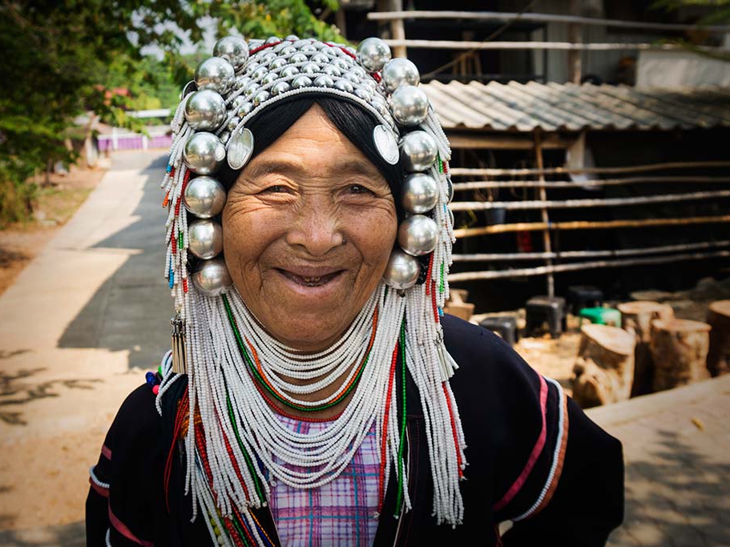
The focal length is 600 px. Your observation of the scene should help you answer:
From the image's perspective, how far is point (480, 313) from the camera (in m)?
8.83

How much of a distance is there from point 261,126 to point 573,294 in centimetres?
711

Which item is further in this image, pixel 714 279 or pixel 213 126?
pixel 714 279

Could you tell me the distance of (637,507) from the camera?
11.4ft

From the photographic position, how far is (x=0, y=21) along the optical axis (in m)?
6.69

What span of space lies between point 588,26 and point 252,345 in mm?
10553

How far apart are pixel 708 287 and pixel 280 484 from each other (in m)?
8.96

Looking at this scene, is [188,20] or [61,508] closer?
[61,508]

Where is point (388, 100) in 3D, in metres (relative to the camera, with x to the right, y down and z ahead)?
(0.06, -0.43, 1.48)

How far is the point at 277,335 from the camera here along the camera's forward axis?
1.46m

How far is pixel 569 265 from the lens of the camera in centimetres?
819

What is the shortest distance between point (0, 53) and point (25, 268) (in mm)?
5484

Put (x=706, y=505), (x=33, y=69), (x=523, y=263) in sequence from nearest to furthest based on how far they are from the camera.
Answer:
(x=706, y=505)
(x=33, y=69)
(x=523, y=263)

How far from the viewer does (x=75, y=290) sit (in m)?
9.77

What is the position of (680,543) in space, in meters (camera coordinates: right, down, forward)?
(1.67, 1.43, 3.18)

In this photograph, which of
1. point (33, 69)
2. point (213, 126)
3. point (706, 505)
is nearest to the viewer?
point (213, 126)

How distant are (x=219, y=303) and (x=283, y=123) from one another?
0.49 metres

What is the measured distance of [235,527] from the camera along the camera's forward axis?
1455mm

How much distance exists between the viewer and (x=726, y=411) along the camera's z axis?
4.51m

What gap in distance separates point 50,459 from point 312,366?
3.97 meters

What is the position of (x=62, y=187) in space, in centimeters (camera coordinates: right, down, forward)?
(-1059, -302, 2087)

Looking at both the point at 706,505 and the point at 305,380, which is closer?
the point at 305,380

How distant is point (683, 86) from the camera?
8843 mm
